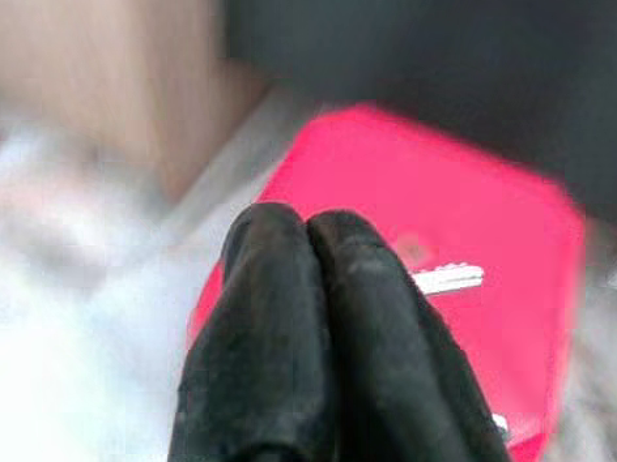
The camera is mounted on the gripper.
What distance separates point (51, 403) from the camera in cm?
72.6 cm
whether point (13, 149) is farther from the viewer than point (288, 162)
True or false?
True
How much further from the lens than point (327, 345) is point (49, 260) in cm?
79.0 cm
